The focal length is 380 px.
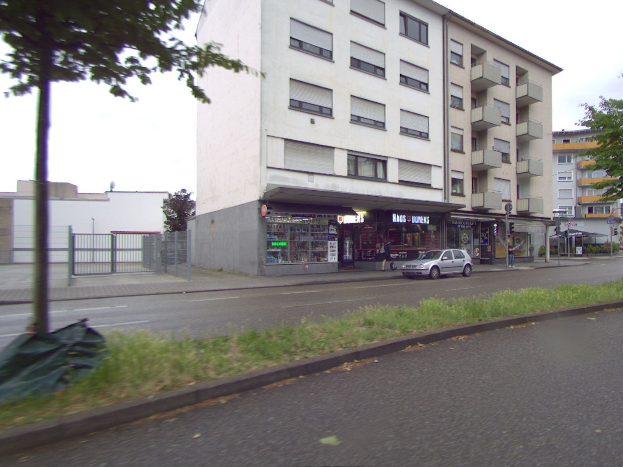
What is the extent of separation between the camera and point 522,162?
2869 centimetres

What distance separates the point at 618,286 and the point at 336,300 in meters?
7.20

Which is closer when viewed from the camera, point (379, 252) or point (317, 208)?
point (317, 208)

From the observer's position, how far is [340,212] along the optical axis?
64.3ft

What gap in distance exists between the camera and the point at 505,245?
2608cm

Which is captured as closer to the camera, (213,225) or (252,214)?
(252,214)

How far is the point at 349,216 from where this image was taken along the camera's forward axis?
2324 cm

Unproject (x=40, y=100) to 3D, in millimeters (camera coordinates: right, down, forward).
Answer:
(-2437, -1150, 3617)

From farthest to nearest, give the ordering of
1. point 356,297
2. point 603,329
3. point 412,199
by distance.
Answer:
point 412,199, point 356,297, point 603,329

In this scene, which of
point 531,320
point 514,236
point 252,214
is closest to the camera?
point 531,320

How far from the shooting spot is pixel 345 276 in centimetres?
1782

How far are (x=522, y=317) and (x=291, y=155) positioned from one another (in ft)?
46.7

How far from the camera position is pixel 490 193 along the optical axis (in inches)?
1016

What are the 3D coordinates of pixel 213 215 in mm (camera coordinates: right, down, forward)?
(-5935, -1041, 23742)

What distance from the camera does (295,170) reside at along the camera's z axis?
19048 mm

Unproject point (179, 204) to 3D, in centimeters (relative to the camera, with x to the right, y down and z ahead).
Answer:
(-1382, -297, 4113)

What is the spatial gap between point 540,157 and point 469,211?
11414mm

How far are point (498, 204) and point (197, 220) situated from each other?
2087cm

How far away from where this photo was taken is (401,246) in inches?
912

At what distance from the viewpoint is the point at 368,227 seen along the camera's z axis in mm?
26634

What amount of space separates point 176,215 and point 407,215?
26947 millimetres

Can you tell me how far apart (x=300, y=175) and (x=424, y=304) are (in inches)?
525

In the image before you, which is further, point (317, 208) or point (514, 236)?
point (514, 236)
